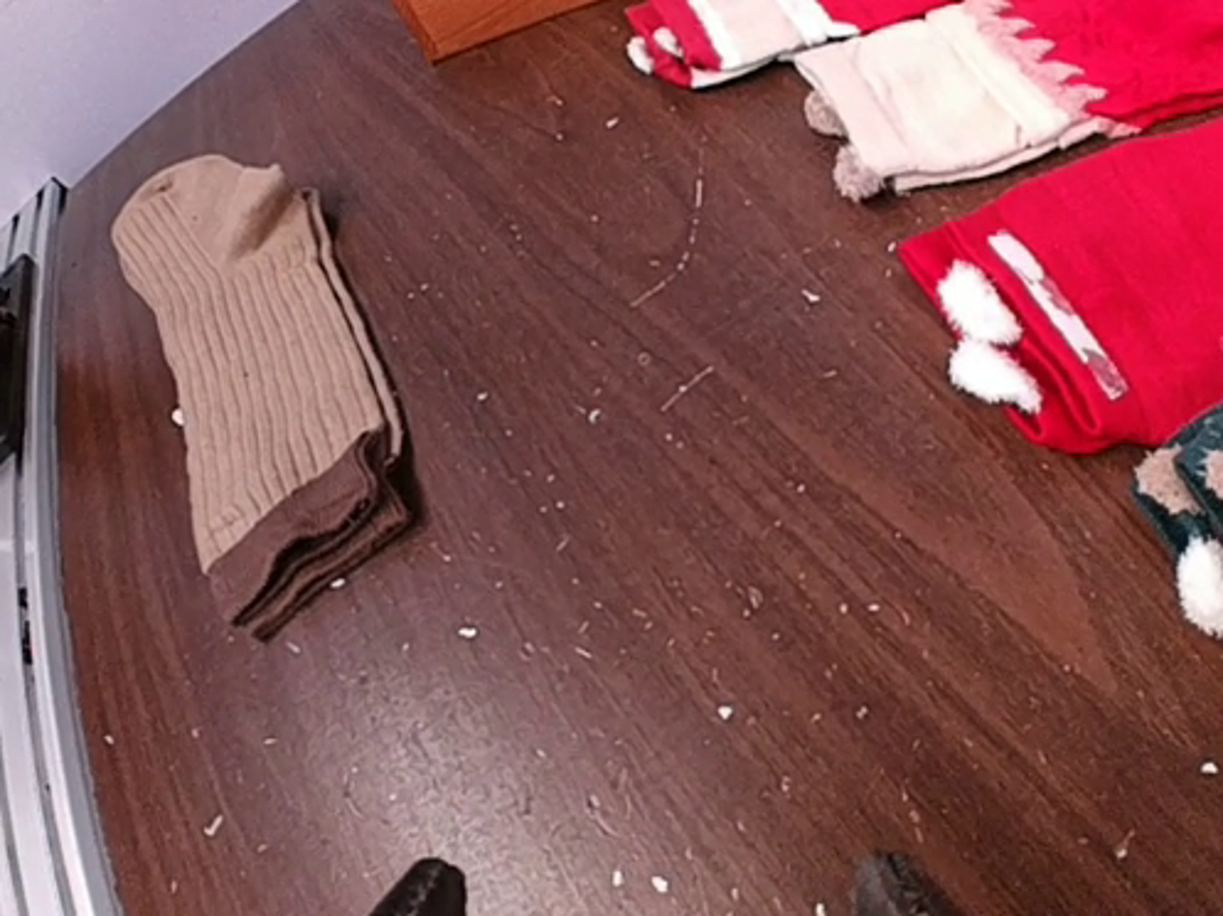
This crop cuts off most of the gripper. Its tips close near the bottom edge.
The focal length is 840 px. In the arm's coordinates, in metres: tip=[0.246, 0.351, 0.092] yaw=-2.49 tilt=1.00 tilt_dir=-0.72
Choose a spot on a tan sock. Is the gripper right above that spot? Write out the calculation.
Tan sock: pixel (281, 385)
Going straight down, the gripper lands at: (777, 904)
Offset right in the image ≈ -0.159 m
Offset up in the image ≈ 0.168 m
Image right, in the arm's axes = (cos(yaw), sin(yaw)) = (cos(-2.49), sin(-2.49)) = (-0.795, -0.606)
Image up, in the arm's axes = (-sin(yaw), cos(yaw)) = (0.606, -0.795)
Move = offset right · image right + offset up · image up = -0.159 · (-0.795, -0.606) + 0.168 · (0.606, -0.795) = (0.228, -0.037) m
Goal = tip + move = (0.246, 0.351) + (0.228, -0.037) = (0.474, 0.314) m
Distance to move = √(0.228² + (-0.037)²) = 0.231 m
Lined up (within 0.02 m)? 0.231 ≥ 0.02, so no
